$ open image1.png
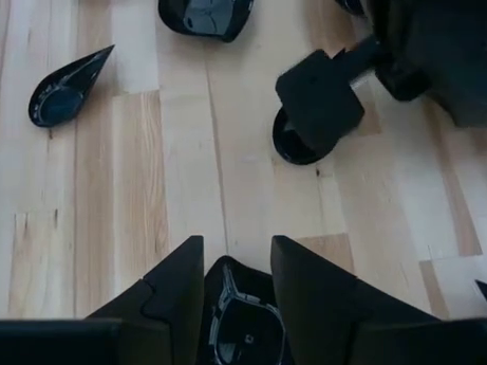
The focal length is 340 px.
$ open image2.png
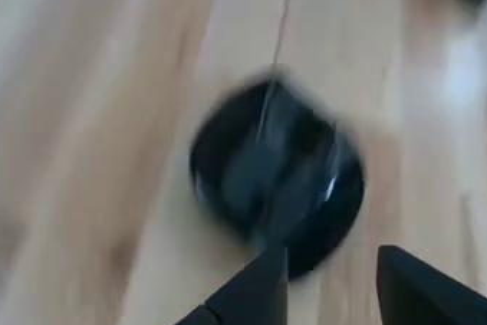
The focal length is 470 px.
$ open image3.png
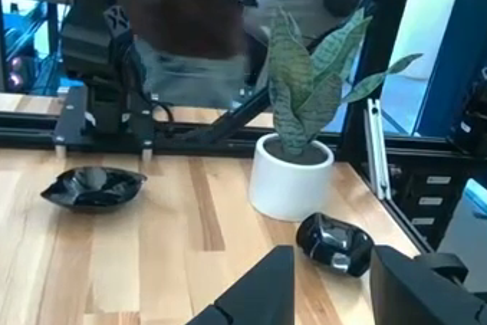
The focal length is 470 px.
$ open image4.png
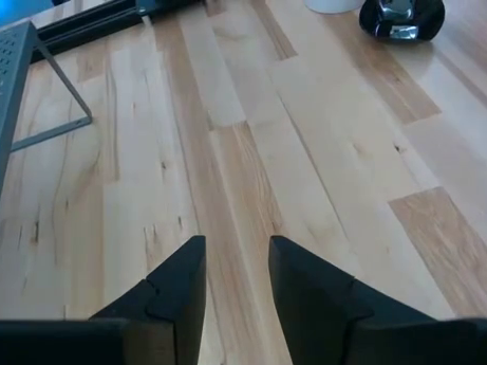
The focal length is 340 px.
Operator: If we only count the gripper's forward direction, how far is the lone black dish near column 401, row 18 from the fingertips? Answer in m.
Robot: 0.32
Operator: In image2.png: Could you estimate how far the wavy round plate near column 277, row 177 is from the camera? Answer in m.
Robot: 0.20
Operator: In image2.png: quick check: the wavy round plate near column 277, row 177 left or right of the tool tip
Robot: left
